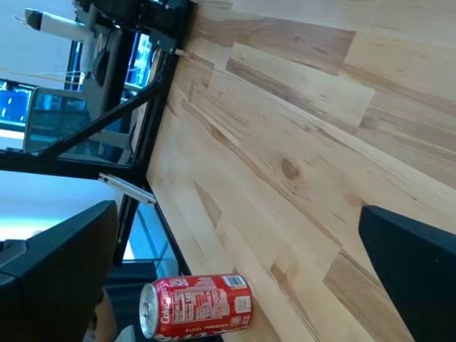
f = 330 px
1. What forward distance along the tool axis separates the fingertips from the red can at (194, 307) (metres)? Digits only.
0.174
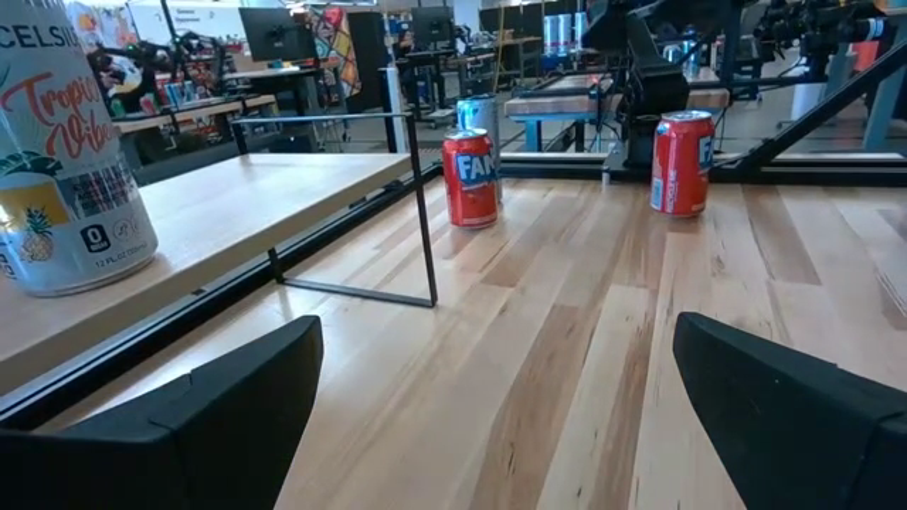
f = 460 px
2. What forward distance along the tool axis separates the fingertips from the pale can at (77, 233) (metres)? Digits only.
0.080
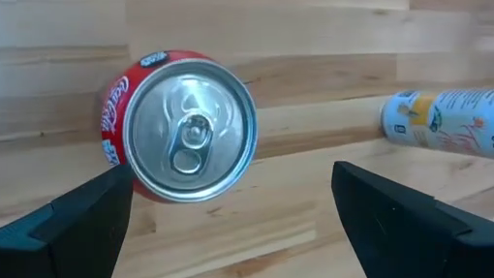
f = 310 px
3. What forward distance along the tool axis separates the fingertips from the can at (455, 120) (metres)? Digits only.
0.150
